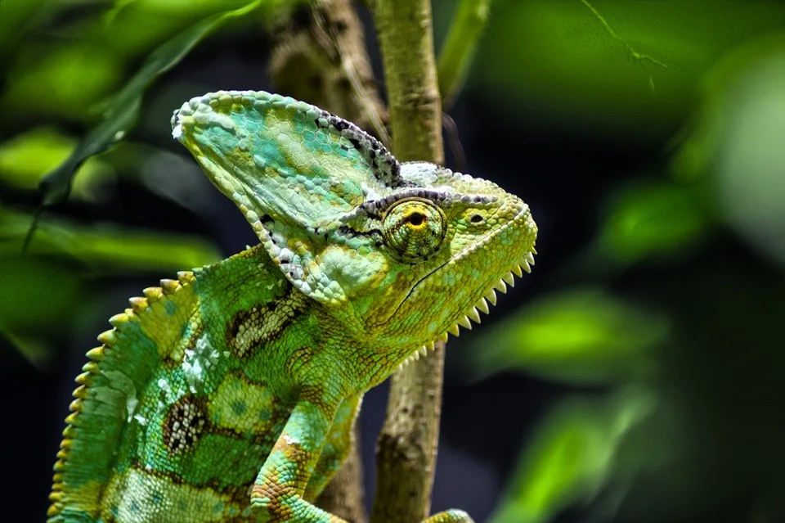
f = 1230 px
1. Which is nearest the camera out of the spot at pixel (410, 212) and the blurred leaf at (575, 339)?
the spot at pixel (410, 212)
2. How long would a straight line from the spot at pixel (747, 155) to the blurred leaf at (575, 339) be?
156 mm
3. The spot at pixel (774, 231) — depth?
190 mm
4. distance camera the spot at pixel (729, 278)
216 mm
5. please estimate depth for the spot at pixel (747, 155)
192 mm
